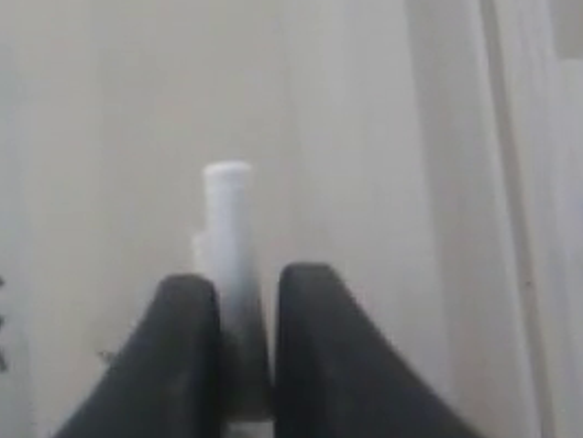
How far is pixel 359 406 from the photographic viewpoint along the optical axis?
0.087m

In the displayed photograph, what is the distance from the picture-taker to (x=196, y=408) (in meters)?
0.092

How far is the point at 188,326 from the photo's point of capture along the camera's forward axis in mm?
106

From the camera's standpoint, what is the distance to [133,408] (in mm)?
89

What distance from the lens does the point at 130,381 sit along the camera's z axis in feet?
0.308

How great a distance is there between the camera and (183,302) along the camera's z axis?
113 millimetres

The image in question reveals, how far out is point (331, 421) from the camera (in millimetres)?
85
